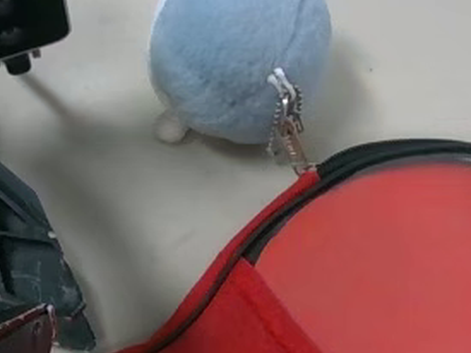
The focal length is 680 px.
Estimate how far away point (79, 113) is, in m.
0.293
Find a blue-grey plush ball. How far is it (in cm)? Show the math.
Pixel: (237, 35)
Endpoints: (152, 18), (330, 46)
Size in pixels = √((330 - 152)² + (46 - 18)²) = 180 px
Actual size ≈ 6.9 cm
Depth = focal length · actual size / size in pixels = 680 · 6.9 / 180 = 26.1 cm
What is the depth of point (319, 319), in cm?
24.0
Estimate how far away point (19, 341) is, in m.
0.089
